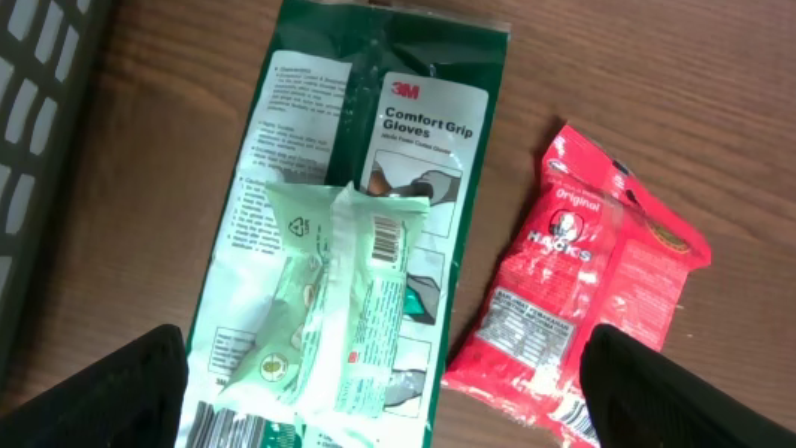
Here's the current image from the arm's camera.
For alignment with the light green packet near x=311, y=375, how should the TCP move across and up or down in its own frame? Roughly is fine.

In the tool frame, pointing the fingers straight at the light green packet near x=311, y=375 calls for a shift of 3 centimeters left and 10 centimeters down.

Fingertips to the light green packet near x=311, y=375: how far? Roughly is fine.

From the fingertips, the distance to the light green packet near x=311, y=375 comes to 14 centimeters.

